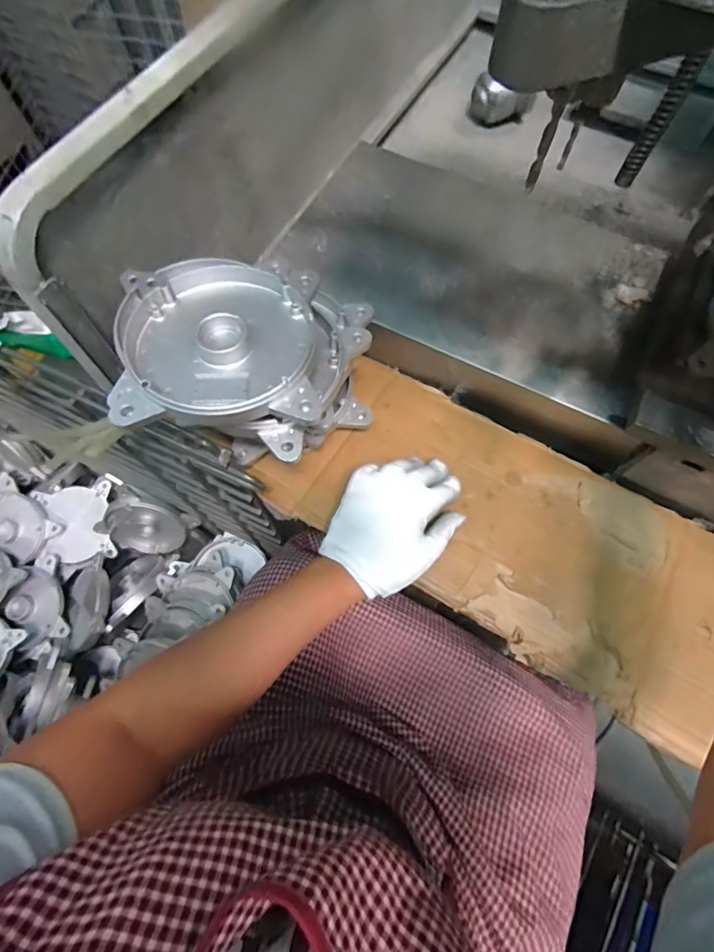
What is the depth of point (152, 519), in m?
0.822
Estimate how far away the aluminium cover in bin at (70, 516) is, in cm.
85.4
